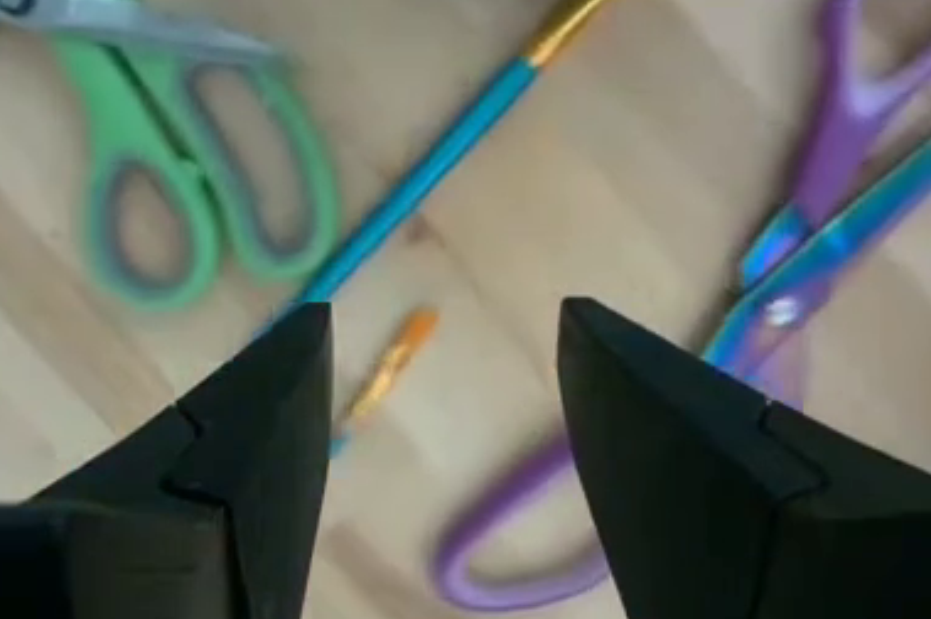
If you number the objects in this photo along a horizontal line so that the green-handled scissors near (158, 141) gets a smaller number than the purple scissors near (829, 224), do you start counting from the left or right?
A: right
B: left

B

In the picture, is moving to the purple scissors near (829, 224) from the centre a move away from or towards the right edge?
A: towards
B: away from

A

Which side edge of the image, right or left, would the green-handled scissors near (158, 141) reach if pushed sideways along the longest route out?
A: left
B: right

B

